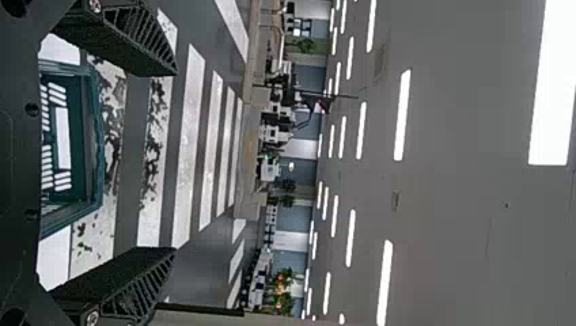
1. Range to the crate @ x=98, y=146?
0.413 m.
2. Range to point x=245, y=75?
6.283 m.
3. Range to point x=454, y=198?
2.680 m.
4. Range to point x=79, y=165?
0.415 m.
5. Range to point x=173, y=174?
2.972 m.
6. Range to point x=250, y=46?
6.313 m.
